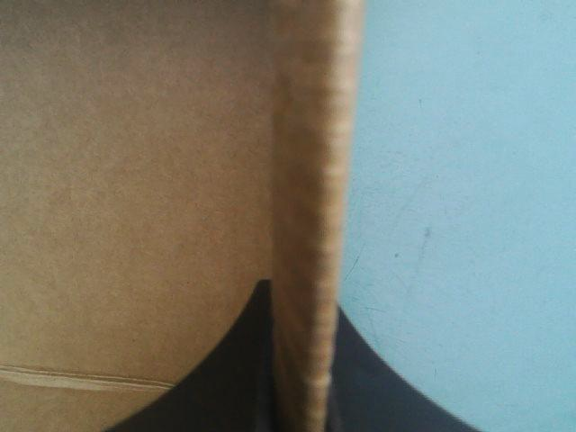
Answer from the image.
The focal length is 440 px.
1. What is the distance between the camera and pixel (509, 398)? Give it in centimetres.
~36.9 cm
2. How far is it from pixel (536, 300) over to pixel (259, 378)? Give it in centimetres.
~39.5 cm
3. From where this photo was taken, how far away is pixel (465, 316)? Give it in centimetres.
~39.5 cm
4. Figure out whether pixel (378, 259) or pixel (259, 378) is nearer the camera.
Pixel (259, 378)
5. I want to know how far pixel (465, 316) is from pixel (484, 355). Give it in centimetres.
~3.4 cm
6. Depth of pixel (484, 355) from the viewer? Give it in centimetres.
~38.3 cm
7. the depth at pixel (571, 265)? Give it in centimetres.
~40.1 cm
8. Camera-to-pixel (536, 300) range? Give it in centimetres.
~39.4 cm
